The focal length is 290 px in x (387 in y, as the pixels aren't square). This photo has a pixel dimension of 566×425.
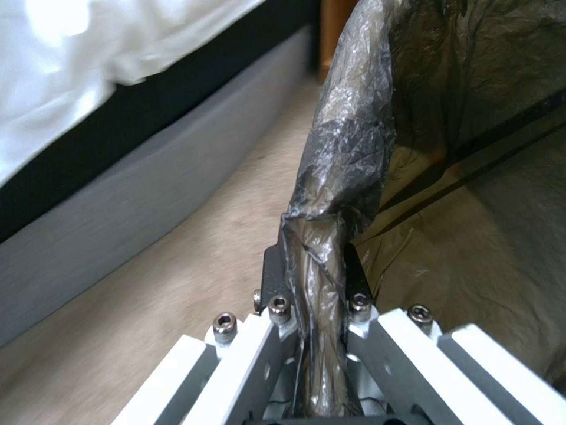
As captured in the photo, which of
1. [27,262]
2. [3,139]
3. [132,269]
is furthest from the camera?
[132,269]

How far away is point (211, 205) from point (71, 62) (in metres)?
0.349

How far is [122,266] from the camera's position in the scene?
593 mm

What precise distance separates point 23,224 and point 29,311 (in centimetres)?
12.2

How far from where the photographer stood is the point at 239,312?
52.6 cm

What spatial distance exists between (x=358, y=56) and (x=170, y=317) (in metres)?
0.507

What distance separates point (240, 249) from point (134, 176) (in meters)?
0.235

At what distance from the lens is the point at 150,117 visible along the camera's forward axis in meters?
0.573

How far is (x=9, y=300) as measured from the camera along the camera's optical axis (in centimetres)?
44.5

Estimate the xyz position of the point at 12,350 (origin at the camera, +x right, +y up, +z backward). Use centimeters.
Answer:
(-45.6, -17.1, -47.5)

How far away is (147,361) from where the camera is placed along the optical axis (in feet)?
1.575

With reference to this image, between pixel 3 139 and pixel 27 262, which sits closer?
pixel 3 139

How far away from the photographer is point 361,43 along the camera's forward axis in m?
0.120

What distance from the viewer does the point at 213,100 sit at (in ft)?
2.137

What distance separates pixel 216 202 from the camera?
0.685m

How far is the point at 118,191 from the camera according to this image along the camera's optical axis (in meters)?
0.531

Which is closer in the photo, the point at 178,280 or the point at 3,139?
the point at 3,139

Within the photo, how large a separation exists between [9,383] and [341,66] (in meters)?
0.640

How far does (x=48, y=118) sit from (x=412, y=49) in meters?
0.436

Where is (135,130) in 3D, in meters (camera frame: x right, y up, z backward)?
(-0.285, 0.124, -0.552)

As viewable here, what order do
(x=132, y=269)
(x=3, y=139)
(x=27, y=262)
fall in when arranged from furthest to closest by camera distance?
(x=132, y=269) → (x=27, y=262) → (x=3, y=139)

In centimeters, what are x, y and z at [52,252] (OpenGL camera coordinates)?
(-38.4, -4.6, -47.1)
